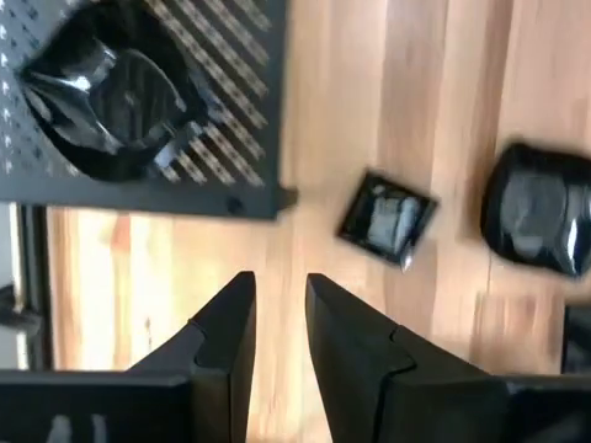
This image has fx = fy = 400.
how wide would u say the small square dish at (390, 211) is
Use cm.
About 6.0 cm
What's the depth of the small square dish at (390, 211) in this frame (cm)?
About 31.7 cm
